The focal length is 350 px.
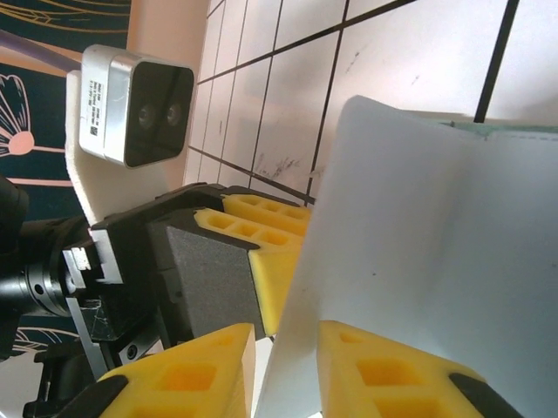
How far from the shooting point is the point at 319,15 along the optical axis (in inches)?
8.57

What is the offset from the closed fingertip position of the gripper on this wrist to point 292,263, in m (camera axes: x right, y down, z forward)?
(0.003, -0.016, 0.033)

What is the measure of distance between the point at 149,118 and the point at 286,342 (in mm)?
99

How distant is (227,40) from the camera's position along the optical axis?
16.14 inches

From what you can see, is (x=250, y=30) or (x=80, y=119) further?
(x=250, y=30)

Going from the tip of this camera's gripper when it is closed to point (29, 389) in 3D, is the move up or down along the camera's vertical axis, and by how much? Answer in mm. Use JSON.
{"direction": "down", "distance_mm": 128}

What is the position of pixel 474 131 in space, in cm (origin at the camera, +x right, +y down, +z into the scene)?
(6.5, -2.7, 11.3)

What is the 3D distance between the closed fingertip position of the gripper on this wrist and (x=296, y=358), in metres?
0.007

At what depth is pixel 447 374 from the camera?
2.47 inches

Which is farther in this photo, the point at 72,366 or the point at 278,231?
the point at 72,366

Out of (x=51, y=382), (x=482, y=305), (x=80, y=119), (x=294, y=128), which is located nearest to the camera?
(x=482, y=305)

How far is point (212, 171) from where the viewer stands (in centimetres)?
41.6

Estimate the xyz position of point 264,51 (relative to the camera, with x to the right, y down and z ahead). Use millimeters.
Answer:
(-12, -140, 299)

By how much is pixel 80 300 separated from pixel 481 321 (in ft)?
0.452

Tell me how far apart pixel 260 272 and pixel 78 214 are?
1.928ft

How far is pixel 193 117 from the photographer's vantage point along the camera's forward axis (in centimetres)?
55.4

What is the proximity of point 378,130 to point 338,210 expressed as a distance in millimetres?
20

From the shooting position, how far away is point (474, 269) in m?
0.102

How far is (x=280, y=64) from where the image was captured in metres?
0.266

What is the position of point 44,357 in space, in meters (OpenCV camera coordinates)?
(-0.229, 0.142, 0.333)

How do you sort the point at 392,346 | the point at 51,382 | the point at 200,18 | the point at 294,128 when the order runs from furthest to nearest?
the point at 200,18
the point at 51,382
the point at 294,128
the point at 392,346

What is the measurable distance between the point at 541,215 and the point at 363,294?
50 millimetres

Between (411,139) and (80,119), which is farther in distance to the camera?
(80,119)

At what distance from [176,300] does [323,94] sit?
0.463 feet

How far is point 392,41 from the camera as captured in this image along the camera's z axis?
0.155m

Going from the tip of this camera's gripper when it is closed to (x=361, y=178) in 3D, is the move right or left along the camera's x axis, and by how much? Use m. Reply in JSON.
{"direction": "right", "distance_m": 0.017}

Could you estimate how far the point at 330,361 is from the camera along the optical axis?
7.1 centimetres
